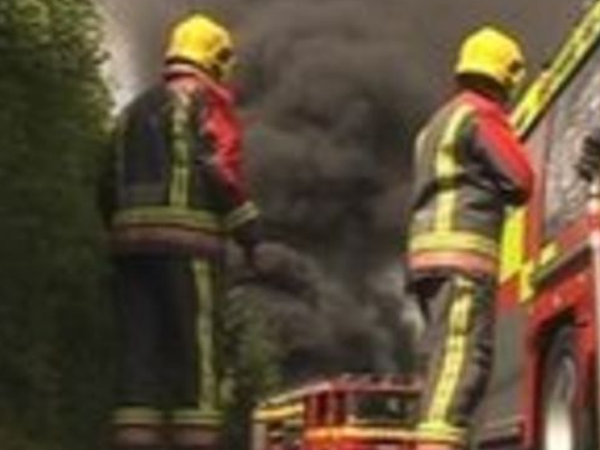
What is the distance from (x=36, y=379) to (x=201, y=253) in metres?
7.35

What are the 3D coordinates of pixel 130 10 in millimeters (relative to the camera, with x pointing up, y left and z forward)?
(1730, 1362, 18531)

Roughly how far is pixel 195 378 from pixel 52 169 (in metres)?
8.87

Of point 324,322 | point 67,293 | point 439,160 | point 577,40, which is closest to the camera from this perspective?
point 439,160

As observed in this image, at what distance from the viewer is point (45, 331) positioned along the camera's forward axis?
15574mm

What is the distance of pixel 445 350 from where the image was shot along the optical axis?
7.36 metres

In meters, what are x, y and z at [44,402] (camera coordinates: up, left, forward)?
(-1.20, 1.73, 15.58)

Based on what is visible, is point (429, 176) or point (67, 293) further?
point (67, 293)

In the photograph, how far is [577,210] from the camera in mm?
9132

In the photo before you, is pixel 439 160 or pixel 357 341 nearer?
pixel 439 160

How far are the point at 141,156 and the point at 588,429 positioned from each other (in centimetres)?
206

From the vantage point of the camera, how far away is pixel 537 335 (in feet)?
30.9

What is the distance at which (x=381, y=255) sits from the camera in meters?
32.7

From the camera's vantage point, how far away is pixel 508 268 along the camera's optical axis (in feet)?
34.3

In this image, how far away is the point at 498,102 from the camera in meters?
7.57

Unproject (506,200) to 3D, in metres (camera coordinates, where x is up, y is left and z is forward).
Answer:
(0.08, -0.67, 7.43)

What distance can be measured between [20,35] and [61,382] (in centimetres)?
258

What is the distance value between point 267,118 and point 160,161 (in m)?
24.0

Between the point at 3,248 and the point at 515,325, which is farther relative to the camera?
the point at 3,248

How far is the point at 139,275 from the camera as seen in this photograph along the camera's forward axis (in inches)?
316

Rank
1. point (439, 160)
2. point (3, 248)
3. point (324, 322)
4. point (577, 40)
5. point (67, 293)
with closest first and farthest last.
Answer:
point (439, 160)
point (577, 40)
point (3, 248)
point (67, 293)
point (324, 322)

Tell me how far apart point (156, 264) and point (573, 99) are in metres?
2.45

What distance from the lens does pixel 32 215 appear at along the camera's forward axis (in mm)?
15060
